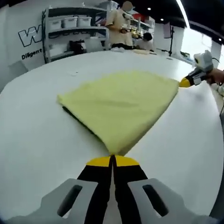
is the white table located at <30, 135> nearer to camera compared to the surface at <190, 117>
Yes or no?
yes
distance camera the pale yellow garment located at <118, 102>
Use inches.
8.3 in
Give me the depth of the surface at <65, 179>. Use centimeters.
10.0 cm
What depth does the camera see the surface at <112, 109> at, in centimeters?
19.5 cm
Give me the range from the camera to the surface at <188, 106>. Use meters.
0.226 m
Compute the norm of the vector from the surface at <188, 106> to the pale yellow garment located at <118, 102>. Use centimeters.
21.0 cm
